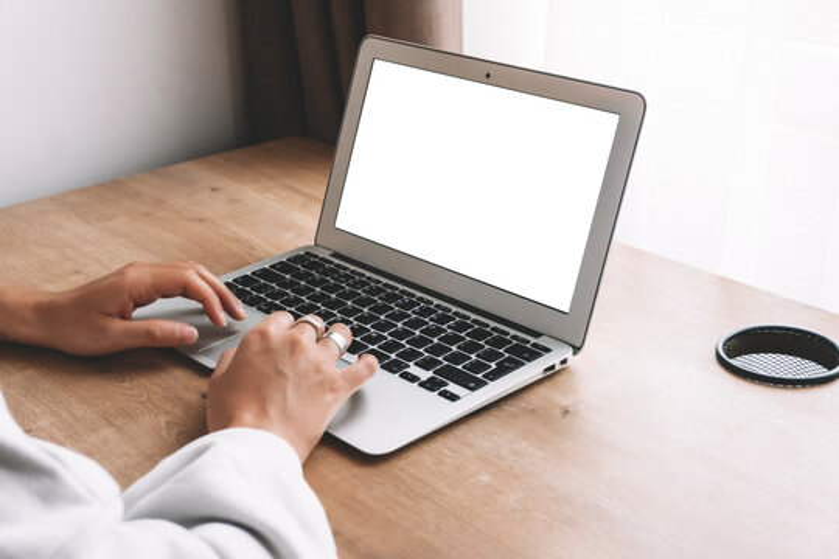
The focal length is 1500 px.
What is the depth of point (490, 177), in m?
1.102
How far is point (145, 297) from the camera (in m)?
1.083
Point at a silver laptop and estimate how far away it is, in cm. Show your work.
Location: (448, 233)
Edge pixels: (331, 429), (578, 84)
Apparent size = sqrt((578 - 331)^2 + (429 - 84)^2) = 424 px
Real size: about 31.0 cm
Distance from the camera = focal length * real size / apparent size = 1500 * 31.0 / 424 = 109.7 cm
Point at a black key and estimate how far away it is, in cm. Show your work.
Location: (460, 378)
Edge pixels: (434, 370), (485, 385)
Apparent size = sqrt((485 - 434)^2 + (385 - 370)^2) = 53 px
Real size: about 3.6 cm
Distance from the camera = focal length * real size / apparent size = 1500 * 3.6 / 53 = 101.9 cm
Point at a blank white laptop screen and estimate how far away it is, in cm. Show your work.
Location: (476, 180)
Edge pixels: (358, 134), (591, 221)
Apparent size = sqrt((591 - 358)^2 + (221 - 134)^2) = 249 px
Real size: about 18.4 cm
Distance from the camera = focal length * real size / apparent size = 1500 * 18.4 / 249 = 110.8 cm
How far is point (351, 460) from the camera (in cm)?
96.0
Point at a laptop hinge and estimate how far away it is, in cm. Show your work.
Location: (438, 295)
Edge pixels: (331, 253), (539, 336)
Apparent size = sqrt((539 - 331)^2 + (336 - 253)^2) = 224 px
Real size: about 16.1 cm
Distance from the camera = focal length * real size / apparent size = 1500 * 16.1 / 224 = 107.8 cm
